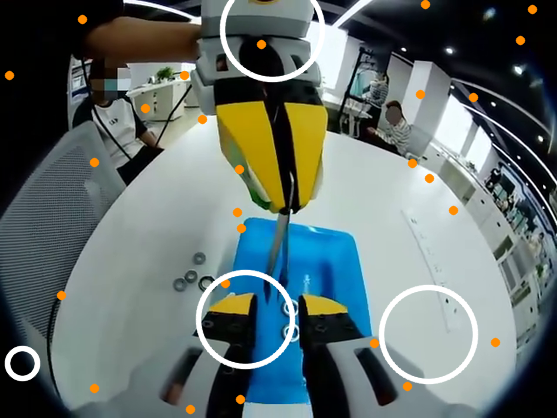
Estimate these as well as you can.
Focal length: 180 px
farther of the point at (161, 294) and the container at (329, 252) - the container at (329, 252)
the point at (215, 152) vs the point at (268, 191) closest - the point at (268, 191)
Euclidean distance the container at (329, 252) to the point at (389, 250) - 134 mm
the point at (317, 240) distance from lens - 203 mm
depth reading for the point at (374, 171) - 489 mm
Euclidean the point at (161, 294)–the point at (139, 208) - 155 mm
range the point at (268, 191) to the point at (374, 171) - 525 mm
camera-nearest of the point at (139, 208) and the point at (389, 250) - the point at (139, 208)
